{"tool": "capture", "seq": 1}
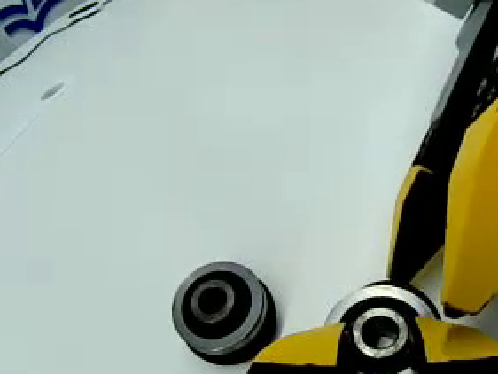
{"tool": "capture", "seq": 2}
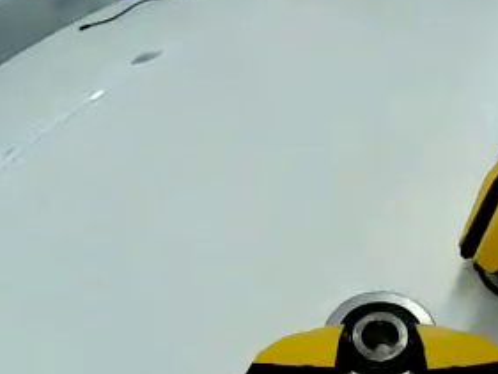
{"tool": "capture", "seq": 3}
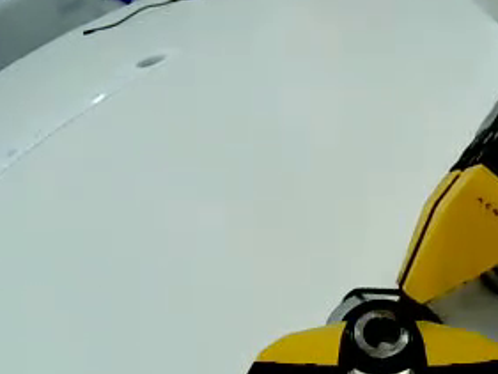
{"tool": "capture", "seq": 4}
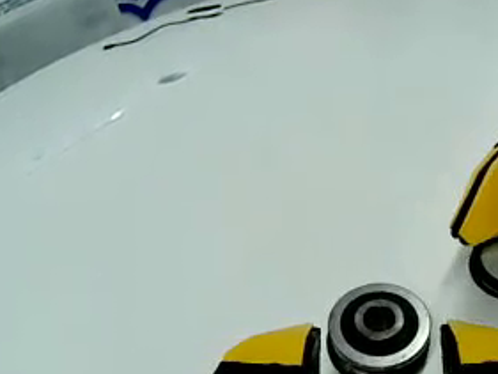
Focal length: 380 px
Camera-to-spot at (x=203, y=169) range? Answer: 29.3 centimetres
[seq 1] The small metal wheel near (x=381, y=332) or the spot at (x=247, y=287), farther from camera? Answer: the spot at (x=247, y=287)
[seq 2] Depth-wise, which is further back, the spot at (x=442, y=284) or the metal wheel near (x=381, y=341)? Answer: the spot at (x=442, y=284)
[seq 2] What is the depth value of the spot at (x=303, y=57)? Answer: 35.4 centimetres
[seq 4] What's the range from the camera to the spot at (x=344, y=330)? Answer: 13.8 centimetres
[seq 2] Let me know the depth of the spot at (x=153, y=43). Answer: 50.0 centimetres
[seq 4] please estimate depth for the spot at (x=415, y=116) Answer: 29.2 centimetres
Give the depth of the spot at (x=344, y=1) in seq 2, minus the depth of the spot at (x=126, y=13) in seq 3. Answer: -33.6 centimetres
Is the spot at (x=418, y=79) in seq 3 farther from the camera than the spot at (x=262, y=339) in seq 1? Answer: yep
